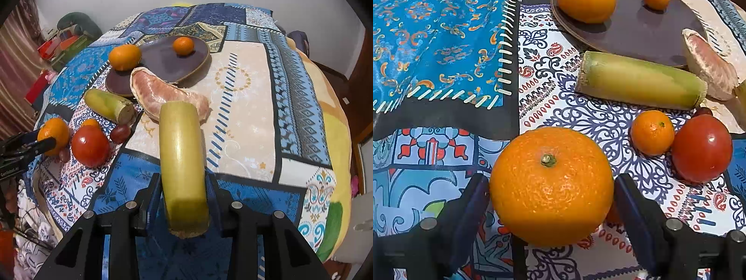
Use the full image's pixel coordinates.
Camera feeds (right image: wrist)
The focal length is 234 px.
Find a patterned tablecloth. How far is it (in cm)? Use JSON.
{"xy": [420, 43], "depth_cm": 20.7}
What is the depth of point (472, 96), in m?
0.184
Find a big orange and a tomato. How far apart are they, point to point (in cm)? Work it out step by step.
Big orange: pixel (552, 186), depth: about 9.6 cm
Tomato: pixel (702, 148), depth: about 12.9 cm
Gap across the image: about 9.8 cm
Depth gap = 12.9 - 9.6 = 3.3 cm
Distance = sqrt(gap across the image^2 + depth gap^2) = sqrt(9.8^2 + 3.3^2) = 10.3 cm
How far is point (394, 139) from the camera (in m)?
0.147
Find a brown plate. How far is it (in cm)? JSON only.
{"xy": [640, 32], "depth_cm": 24.2}
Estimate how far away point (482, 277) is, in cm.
10.4
